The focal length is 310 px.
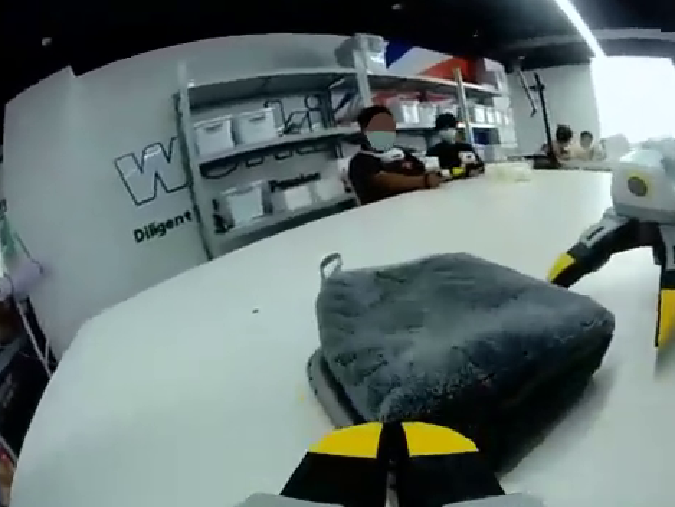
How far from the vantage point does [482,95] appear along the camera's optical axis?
3725mm

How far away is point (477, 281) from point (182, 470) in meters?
0.285

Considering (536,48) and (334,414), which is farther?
(536,48)

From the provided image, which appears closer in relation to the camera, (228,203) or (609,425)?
(609,425)

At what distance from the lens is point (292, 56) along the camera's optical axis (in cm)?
263.6

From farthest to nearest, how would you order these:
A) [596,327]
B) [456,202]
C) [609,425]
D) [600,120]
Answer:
[600,120] → [456,202] → [596,327] → [609,425]

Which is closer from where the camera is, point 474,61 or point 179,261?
point 179,261

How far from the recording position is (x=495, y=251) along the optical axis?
431 mm

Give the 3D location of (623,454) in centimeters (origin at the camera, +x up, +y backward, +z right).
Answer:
(-11.1, -8.4, 15.8)

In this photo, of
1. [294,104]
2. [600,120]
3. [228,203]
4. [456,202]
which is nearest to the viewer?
[456,202]

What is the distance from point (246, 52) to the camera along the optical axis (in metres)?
2.389

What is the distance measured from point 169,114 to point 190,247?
45.90 inches

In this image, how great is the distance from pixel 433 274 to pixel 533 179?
126.0 centimetres

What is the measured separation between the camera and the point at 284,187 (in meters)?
2.801

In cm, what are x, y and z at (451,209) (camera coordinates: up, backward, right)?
(12.8, -80.9, 31.4)

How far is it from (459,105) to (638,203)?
3742mm

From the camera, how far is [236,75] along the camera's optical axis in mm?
1865

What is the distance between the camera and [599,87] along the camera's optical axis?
10.231 feet

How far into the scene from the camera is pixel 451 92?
359.4 centimetres

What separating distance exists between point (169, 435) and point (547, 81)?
631.3 cm

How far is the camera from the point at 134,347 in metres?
0.432

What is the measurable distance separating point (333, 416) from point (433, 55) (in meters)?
4.831

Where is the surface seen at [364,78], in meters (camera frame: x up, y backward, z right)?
(1.525, -2.339, 0.174)
